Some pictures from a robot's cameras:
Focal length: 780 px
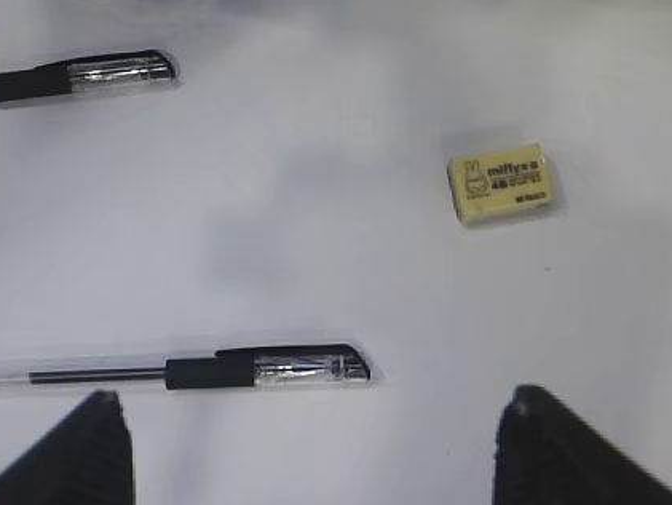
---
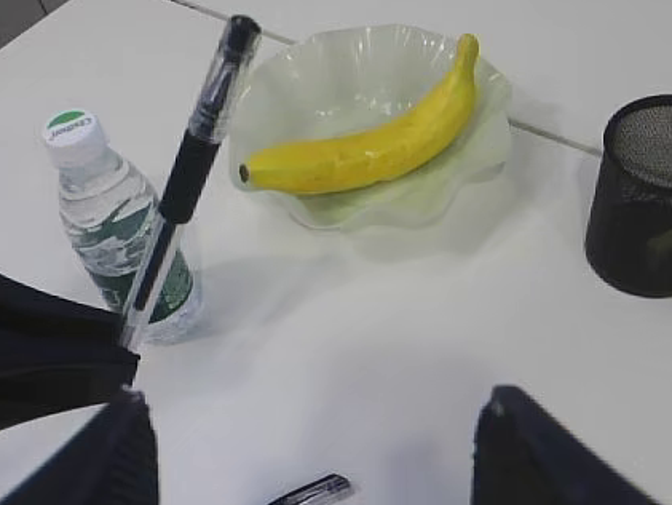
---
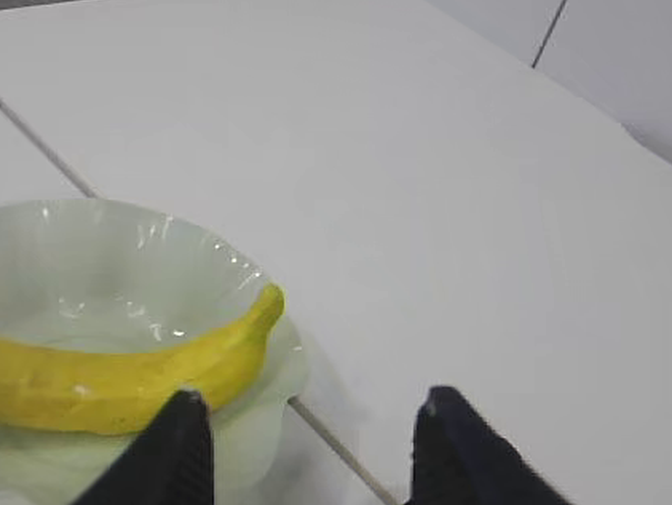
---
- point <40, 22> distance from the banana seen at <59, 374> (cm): 47.0
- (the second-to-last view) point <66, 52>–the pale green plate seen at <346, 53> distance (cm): 31.7
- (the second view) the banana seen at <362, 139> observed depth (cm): 59.9
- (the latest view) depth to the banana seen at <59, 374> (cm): 39.3
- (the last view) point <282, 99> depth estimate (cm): 75.1
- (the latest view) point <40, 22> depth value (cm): 74.3
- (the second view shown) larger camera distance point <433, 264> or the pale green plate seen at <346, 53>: pale green plate seen at <346, 53>
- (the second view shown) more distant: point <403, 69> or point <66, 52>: point <66, 52>
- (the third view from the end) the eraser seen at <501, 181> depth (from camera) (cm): 27.3
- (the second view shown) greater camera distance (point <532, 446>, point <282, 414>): point <282, 414>
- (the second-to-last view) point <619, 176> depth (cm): 46.7
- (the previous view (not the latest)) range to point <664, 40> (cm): 68.2
